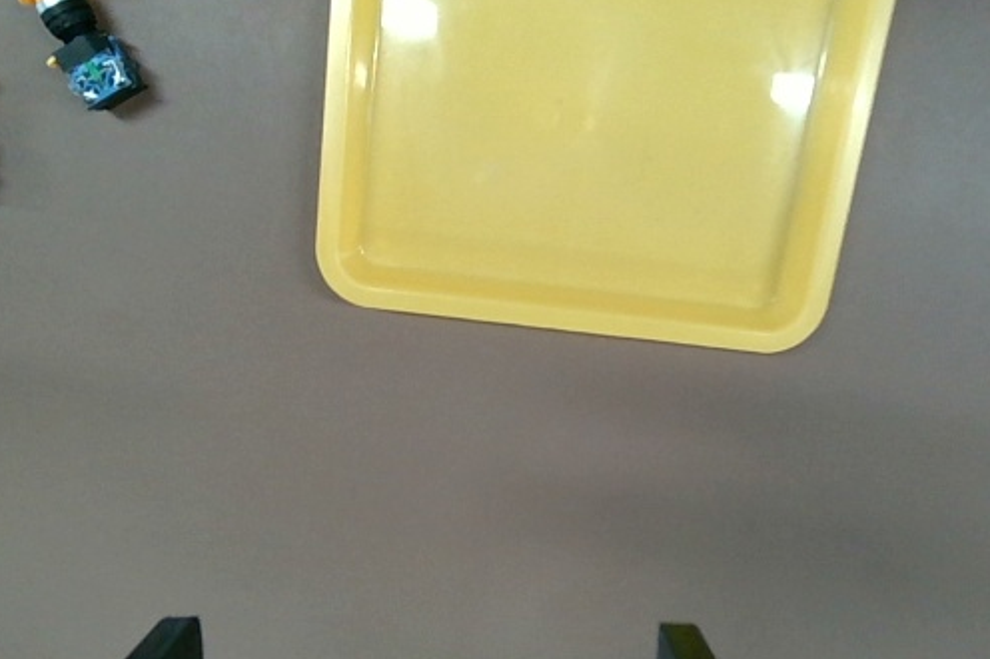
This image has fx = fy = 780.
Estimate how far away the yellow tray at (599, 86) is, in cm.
48.6
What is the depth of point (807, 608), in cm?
58.2
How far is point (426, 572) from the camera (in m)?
0.581
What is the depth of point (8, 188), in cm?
51.8
